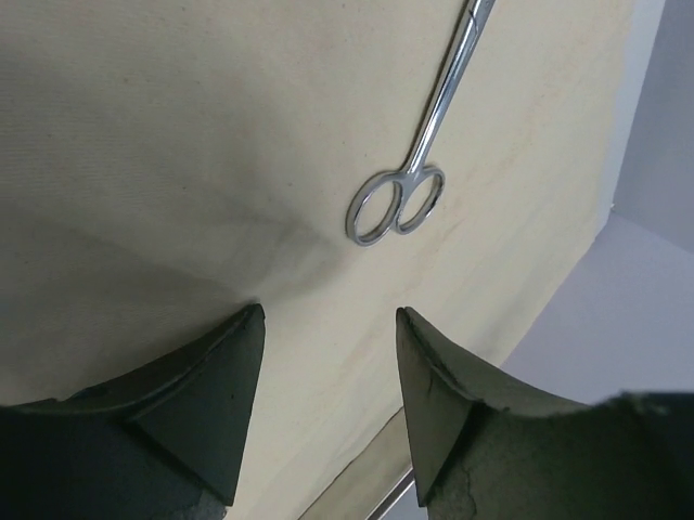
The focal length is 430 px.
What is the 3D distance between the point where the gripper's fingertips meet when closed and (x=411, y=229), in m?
0.059

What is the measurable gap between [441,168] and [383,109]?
0.057 m

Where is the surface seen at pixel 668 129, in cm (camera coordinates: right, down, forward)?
(35.7, -15.0, 46.5)

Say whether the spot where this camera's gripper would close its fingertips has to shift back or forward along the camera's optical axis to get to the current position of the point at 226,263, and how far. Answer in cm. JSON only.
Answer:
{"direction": "back", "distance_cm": 3.0}

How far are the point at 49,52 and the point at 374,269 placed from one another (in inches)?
5.56

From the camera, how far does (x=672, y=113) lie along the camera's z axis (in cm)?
43.5

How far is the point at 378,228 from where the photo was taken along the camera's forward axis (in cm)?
16.9

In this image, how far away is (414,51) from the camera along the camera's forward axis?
0.404ft

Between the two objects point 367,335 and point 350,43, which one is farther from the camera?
point 367,335

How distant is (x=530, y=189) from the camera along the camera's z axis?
283mm

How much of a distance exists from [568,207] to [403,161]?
31.1 centimetres

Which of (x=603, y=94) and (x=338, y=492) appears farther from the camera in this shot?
(x=338, y=492)

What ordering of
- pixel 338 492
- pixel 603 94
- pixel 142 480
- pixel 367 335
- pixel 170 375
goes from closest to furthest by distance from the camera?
pixel 142 480, pixel 170 375, pixel 367 335, pixel 603 94, pixel 338 492

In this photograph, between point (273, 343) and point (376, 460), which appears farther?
point (376, 460)

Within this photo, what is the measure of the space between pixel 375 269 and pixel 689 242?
759 mm

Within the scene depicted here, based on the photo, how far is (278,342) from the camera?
0.548ft

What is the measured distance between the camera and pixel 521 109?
0.650 feet

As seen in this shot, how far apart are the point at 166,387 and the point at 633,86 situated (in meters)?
0.385

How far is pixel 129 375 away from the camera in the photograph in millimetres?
85

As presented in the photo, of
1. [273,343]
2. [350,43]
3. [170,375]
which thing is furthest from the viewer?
[273,343]

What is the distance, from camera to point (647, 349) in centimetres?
73.6

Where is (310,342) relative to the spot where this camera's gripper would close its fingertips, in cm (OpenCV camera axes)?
(-1.0, 1.7, 3.7)

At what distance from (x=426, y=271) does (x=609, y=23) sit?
156mm

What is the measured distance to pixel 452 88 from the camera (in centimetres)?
14.3

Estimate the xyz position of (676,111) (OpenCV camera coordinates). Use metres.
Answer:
(0.339, -0.158, 0.431)

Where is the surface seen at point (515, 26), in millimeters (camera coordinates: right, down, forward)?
(62, -87, 154)

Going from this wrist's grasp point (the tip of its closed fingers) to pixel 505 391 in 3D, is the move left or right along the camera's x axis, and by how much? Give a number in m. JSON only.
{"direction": "right", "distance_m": 0.034}
